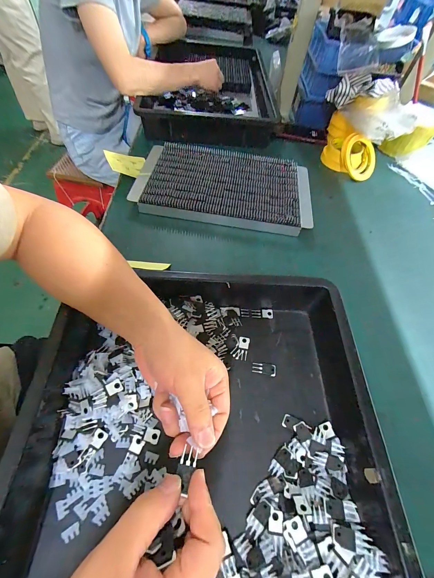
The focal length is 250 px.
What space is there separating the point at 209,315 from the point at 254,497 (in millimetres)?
220

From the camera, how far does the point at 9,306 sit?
3.675ft

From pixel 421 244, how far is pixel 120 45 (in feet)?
2.756

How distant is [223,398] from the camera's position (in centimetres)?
24.2

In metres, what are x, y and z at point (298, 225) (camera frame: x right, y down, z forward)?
(0.163, -0.128, 0.498)

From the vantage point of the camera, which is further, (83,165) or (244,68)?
(244,68)

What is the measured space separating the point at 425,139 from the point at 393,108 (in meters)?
0.196

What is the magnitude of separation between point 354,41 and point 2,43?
6.645ft

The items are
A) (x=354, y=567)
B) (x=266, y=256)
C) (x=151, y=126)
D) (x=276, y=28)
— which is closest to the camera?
(x=354, y=567)

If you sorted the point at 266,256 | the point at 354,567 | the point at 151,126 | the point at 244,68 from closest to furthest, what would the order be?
the point at 354,567 → the point at 266,256 → the point at 151,126 → the point at 244,68

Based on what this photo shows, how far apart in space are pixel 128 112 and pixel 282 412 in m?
1.058

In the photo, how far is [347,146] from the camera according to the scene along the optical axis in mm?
619

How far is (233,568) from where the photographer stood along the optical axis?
24.3 cm

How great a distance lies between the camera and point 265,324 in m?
0.392

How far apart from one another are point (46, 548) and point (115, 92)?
100.3 cm

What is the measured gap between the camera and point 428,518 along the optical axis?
0.936 feet

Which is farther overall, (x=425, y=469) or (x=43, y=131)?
(x=43, y=131)

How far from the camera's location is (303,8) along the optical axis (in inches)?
26.80

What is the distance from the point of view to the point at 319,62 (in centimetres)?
71.3

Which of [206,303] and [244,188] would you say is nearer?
[206,303]

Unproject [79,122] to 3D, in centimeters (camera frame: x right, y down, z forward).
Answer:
(-44.2, -53.7, 80.0)

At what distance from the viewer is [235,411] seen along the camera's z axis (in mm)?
328

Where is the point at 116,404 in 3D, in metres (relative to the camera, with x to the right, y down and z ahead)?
(-0.122, 0.139, 0.299)
